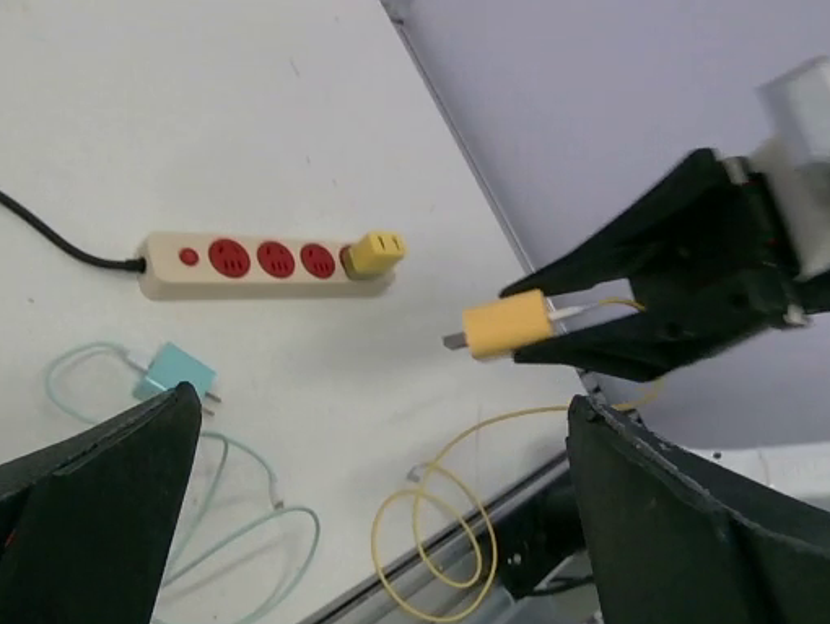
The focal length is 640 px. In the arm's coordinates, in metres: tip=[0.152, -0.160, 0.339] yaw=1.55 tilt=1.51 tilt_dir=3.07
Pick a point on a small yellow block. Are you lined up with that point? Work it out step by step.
Small yellow block: pixel (375, 253)
Spot straight below the gripper: (33, 614)
Error right in the picture ≈ 0.167 m
Error up in the picture ≈ 0.311 m
Picture right, in the arm's axes = (cos(yaw), sin(yaw)) = (cos(1.55), sin(1.55)) = (0.021, 1.000)
Picture up, in the arm's axes = (-sin(yaw), cos(yaw)) = (-1.000, 0.021)
Move = error right * picture right + error up * picture up = 0.167 * (0.021, 1.000) + 0.311 * (-1.000, 0.021) = (-0.307, 0.174) m
Target = tip + move = (0.152, -0.160) + (-0.307, 0.174) = (-0.155, 0.014) m
Length of the move = sqrt((-0.307)^2 + 0.174^2) = 0.353 m
Lined up (within 0.02 m)? 0.353 >= 0.02, so no
